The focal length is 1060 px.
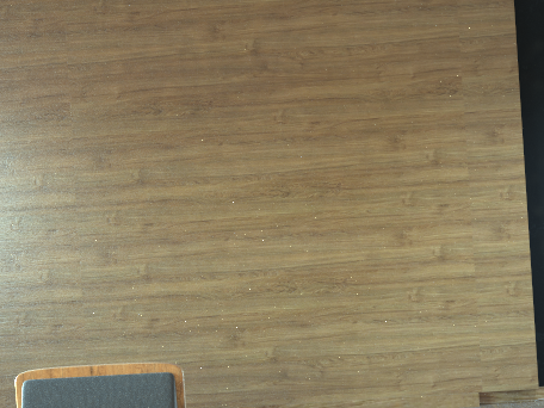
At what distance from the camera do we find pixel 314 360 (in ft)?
25.8

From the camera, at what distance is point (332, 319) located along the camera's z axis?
786 centimetres

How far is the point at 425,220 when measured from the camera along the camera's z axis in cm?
786

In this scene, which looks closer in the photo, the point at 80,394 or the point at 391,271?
the point at 80,394

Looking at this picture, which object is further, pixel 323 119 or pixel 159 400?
pixel 323 119

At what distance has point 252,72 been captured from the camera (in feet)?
26.0

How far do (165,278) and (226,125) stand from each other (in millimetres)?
1229

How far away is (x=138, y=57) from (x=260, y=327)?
2.21m

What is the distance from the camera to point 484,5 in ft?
25.8

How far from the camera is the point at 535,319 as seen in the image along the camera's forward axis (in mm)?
7914

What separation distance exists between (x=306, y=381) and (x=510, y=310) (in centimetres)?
160

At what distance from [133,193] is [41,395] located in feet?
18.1

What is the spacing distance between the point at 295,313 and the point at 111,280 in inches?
55.0

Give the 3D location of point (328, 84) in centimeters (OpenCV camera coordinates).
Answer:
(42, -89, 790)

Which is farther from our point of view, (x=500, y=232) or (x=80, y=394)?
(x=500, y=232)

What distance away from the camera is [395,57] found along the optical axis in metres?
7.89

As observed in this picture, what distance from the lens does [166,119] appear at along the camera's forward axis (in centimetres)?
793

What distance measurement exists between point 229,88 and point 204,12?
0.60 metres

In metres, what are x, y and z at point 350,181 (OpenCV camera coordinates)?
(0.58, -0.16, 7.88)

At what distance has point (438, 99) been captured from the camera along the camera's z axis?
7.87m

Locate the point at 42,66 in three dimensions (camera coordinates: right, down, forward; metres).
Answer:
(-1.72, -1.03, 7.97)
